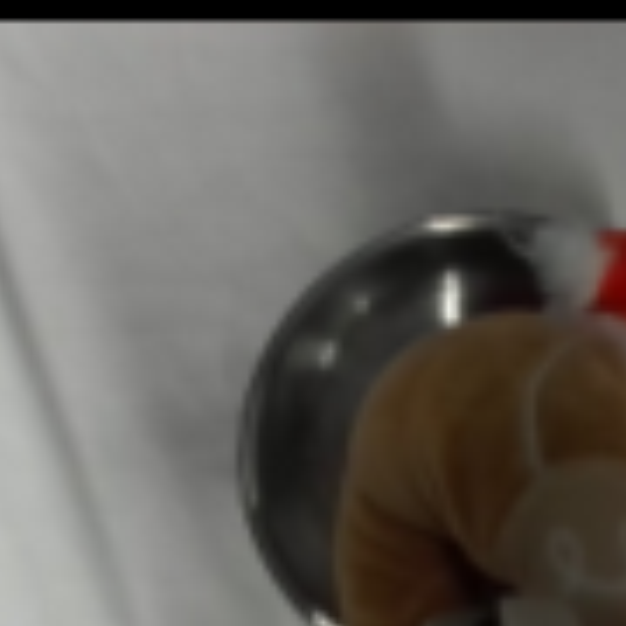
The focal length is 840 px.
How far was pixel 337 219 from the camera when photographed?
267 millimetres

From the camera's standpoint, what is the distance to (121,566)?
0.927ft

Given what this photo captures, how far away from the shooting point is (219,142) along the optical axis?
267mm

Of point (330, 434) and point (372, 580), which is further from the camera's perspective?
point (330, 434)

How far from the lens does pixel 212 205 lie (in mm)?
269

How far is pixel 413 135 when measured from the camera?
0.862 feet

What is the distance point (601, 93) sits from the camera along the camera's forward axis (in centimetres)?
25.8

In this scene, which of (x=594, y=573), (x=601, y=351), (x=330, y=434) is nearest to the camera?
(x=594, y=573)

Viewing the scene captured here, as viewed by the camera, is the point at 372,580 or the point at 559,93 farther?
the point at 559,93

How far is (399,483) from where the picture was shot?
0.137m

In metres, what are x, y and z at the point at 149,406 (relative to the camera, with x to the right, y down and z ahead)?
(-0.052, 0.031, 0.276)

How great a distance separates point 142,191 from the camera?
0.886 feet

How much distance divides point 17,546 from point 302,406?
12.4 cm

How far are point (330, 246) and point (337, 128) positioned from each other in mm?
34

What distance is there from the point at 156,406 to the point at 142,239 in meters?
0.052

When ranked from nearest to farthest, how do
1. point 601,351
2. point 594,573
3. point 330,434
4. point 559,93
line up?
point 594,573 → point 601,351 → point 330,434 → point 559,93

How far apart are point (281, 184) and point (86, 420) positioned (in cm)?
9.8

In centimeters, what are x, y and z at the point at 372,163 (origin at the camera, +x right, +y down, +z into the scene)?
(1.8, -4.4, 26.4)

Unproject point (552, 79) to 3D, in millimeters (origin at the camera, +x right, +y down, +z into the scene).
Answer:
(71, -67, 258)

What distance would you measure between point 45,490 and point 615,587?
0.702 ft

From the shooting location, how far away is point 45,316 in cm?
27.6

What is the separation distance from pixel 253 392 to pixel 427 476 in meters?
0.100

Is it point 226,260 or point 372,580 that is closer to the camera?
point 372,580
